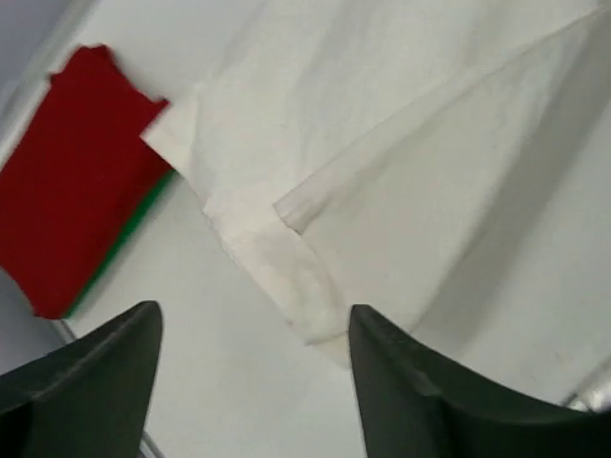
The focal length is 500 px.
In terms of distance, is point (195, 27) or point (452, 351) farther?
point (195, 27)

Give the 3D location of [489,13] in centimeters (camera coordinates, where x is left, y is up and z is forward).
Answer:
(-15.9, 18.8, 45.0)

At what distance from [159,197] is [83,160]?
0.294 feet

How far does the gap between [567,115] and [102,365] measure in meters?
0.45

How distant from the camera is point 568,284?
0.41 meters

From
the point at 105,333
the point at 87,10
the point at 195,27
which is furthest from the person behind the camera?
the point at 87,10

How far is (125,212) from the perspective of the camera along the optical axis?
51.8 cm

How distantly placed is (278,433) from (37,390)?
43.1 cm

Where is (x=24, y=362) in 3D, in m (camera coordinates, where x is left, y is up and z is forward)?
(0.339, -0.161, 0.562)

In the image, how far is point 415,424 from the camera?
0.283 feet

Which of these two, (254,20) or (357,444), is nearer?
(357,444)

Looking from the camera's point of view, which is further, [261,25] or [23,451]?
[261,25]

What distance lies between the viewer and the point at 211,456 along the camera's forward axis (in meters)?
0.49

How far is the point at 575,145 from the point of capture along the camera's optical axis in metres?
0.43

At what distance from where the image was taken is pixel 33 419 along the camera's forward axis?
0.07 metres

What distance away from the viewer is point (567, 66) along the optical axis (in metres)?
0.44

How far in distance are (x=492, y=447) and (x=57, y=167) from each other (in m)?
0.57

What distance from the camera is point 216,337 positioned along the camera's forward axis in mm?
509

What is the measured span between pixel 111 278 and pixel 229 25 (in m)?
0.32

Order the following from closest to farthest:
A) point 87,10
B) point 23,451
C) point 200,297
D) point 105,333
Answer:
1. point 23,451
2. point 105,333
3. point 200,297
4. point 87,10

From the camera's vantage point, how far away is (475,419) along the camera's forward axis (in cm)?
6.3

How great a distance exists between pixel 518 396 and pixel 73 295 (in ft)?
1.77

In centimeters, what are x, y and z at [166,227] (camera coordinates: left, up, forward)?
(15.8, 0.1, 55.1)
